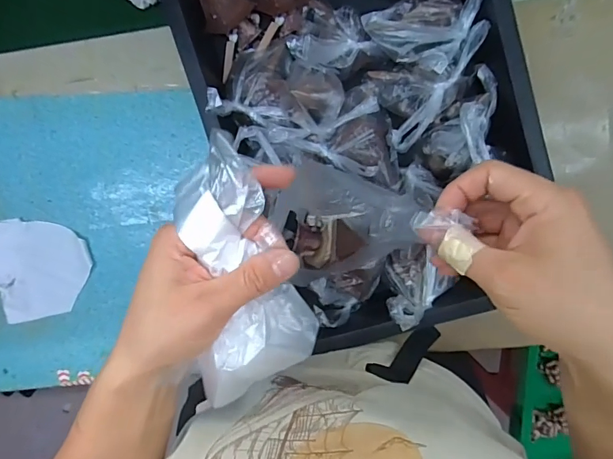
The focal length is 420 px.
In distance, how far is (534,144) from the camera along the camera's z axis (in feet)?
1.328

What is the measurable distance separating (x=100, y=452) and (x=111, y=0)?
601mm

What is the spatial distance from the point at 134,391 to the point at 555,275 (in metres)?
0.240

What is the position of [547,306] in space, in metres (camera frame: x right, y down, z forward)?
(0.116, 0.037, 0.203)

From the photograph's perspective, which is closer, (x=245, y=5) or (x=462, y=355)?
(x=245, y=5)

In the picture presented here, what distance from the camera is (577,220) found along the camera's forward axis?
0.200 meters

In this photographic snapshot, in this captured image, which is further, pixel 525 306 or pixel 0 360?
pixel 0 360

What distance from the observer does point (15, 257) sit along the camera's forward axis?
21.64 inches

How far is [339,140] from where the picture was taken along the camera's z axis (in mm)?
444

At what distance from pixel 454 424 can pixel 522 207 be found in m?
0.133

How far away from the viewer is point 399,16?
1.388 ft

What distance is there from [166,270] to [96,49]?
1.331 ft

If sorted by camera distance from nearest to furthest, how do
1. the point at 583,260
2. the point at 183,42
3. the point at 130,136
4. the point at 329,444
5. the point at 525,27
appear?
the point at 583,260 → the point at 329,444 → the point at 183,42 → the point at 525,27 → the point at 130,136

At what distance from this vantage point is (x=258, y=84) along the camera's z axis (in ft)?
1.451

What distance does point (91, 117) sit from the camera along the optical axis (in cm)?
52.3

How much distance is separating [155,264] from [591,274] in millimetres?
221

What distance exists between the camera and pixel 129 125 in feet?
1.718

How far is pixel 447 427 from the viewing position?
0.798ft

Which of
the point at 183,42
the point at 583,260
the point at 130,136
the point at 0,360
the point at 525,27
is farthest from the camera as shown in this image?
the point at 0,360

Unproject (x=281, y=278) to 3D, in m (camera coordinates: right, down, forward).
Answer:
(-0.014, 0.027, 0.234)

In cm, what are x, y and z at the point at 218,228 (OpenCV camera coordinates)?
(-5.0, 0.0, 23.7)

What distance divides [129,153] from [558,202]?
0.483 metres

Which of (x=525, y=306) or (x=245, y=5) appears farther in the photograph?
(x=245, y=5)
